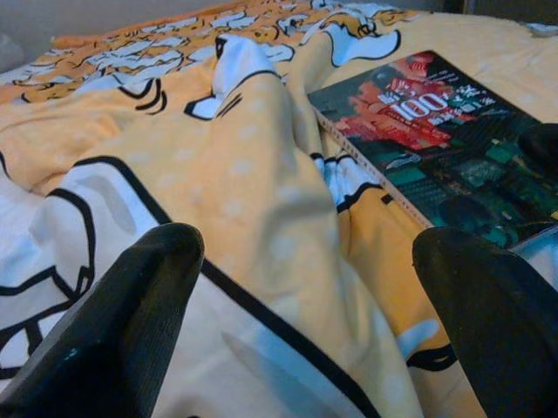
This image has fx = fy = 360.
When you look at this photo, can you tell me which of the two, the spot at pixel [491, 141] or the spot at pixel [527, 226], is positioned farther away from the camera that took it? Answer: Seen from the camera, of the spot at pixel [491, 141] and the spot at pixel [527, 226] the further one is the spot at pixel [491, 141].
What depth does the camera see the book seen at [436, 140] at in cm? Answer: In camera coordinates, the book seen at [436, 140] has a depth of 26.7 cm.
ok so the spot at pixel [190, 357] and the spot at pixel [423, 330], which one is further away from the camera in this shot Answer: Of the pair the spot at pixel [190, 357] and the spot at pixel [423, 330], the one farther out is the spot at pixel [423, 330].
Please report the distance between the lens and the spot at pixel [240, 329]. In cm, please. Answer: From the viewpoint of this photo, the spot at pixel [240, 329] is 14.2 cm away.
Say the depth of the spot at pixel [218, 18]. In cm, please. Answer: The z-distance from the camera to the spot at pixel [218, 18] is 101.1 cm.
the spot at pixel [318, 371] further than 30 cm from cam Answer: No
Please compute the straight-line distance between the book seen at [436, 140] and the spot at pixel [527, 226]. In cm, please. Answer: The direct distance between the book seen at [436, 140] and the spot at pixel [527, 226] works out to 9.0 cm.
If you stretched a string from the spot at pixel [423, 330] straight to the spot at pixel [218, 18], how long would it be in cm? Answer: In the real scene, the spot at pixel [423, 330] and the spot at pixel [218, 18] are separated by 105.9 cm, point to point.
